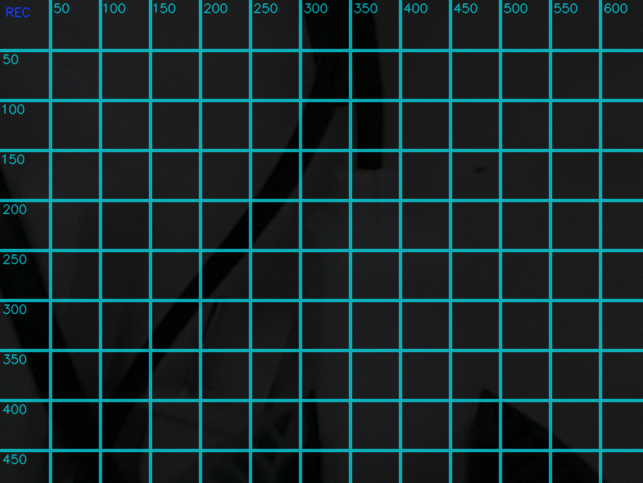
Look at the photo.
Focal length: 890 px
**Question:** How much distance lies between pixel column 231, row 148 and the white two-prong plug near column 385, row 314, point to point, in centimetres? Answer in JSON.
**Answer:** {"estimate_cm": 2.8}

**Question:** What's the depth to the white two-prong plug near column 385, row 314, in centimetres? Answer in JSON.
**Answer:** {"estimate_cm": 10.8}

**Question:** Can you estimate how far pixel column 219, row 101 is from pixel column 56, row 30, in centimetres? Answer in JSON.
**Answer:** {"estimate_cm": 2.0}

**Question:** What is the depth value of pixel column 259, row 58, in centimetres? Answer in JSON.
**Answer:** {"estimate_cm": 10.6}

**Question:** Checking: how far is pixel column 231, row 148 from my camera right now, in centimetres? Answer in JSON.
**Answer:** {"estimate_cm": 11.0}

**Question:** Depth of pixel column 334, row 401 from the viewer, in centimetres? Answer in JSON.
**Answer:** {"estimate_cm": 11.2}

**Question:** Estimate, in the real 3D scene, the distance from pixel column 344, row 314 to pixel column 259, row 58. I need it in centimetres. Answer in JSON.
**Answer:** {"estimate_cm": 3.2}

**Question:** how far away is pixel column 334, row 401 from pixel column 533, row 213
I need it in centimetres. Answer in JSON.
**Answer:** {"estimate_cm": 3.4}

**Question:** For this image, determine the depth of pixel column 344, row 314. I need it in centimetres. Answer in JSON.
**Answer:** {"estimate_cm": 10.8}

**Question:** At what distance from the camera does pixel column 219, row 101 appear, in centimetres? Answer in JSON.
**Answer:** {"estimate_cm": 10.8}

